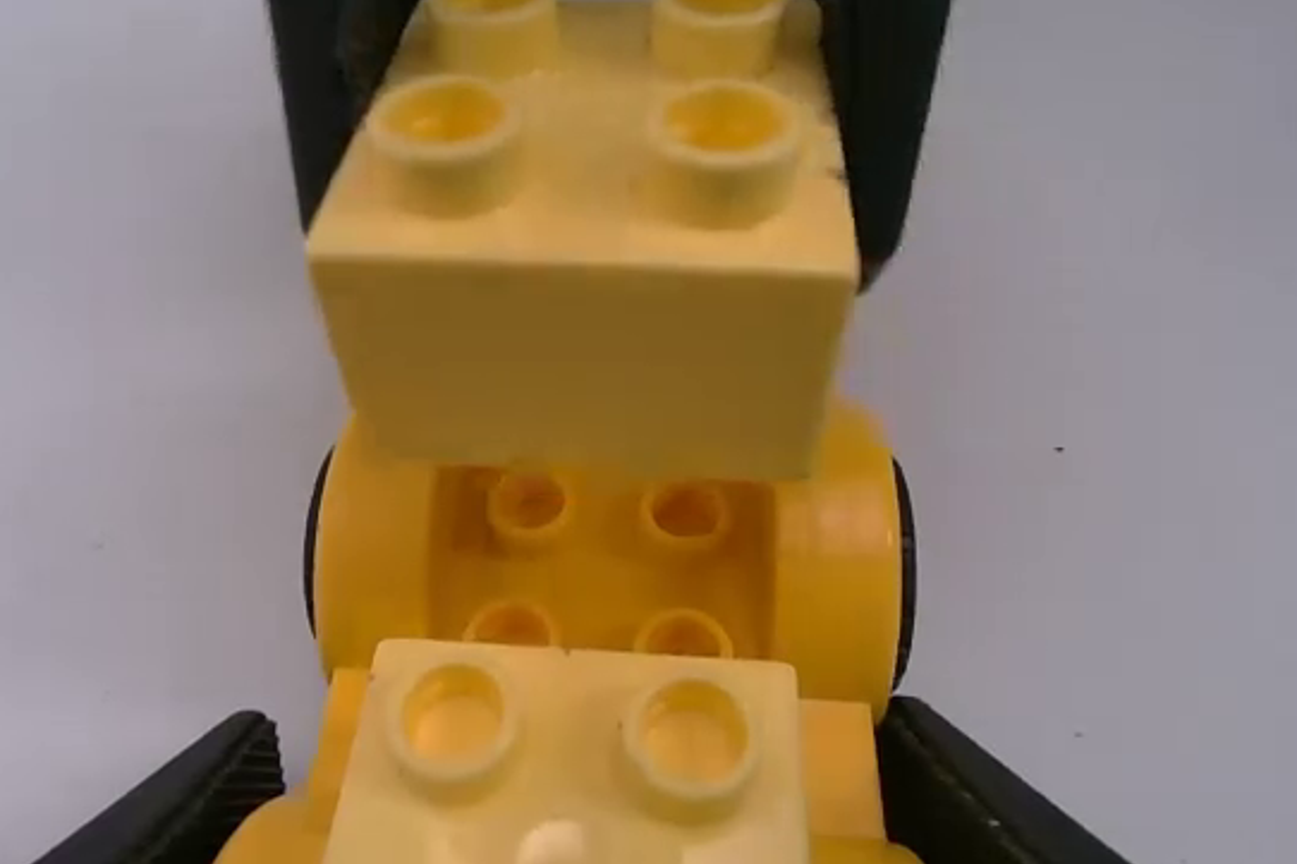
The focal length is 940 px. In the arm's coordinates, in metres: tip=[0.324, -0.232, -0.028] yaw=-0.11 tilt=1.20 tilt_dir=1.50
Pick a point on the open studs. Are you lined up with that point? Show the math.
Open studs: at (609, 566)
Going straight down, the gripper lands at: (573, 757)
Error right in the image ≈ 0.006 m
Error up in the image ≈ 0.012 m
Image right, in the arm's axes = (cos(yaw), sin(yaw)) = (cos(-0.11), sin(-0.11)) = (0.994, -0.110)
Image up, in the arm's axes = (-sin(yaw), cos(yaw)) = (0.110, 0.994)
Move = error right · image right + error up · image up = 0.006 · (0.994, -0.110) + 0.012 · (0.110, 0.994) = (0.007, 0.011) m
Target = tip + move = (0.324, -0.232) + (0.007, 0.011) = (0.331, -0.221) m
Distance to move = √(0.007² + 0.011²) = 0.013 m
Lined up (within 0.02 m)? 0.013 < 0.02, so yes
